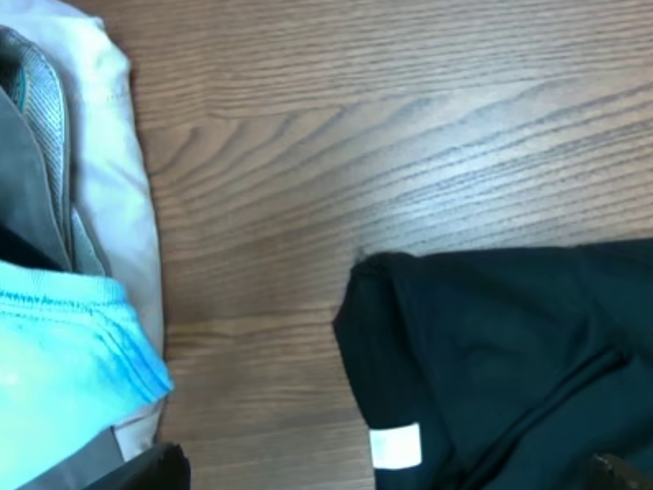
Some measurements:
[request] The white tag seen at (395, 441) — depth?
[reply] 34.1 centimetres
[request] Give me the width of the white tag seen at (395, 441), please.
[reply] 3.1 centimetres
